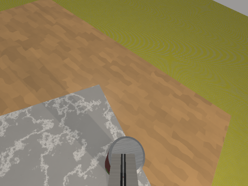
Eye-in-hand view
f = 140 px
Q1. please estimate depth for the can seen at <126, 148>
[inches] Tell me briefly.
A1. The depth of the can seen at <126, 148> is 7.6 inches.

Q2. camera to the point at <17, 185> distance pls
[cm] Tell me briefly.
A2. From where the picture was taken, the point at <17, 185> is about 25.5 centimeters away.

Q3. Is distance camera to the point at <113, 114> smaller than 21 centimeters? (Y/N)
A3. N

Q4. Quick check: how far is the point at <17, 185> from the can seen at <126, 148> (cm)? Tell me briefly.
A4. Between the point at <17, 185> and the can seen at <126, 148>, the distance is 23.4 centimeters.

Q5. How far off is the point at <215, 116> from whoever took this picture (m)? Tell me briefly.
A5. The point at <215, 116> appears at a camera distance of 0.410 meters.

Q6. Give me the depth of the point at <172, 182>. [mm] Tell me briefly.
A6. In this image, the depth of the point at <172, 182> is roughly 297 millimeters.

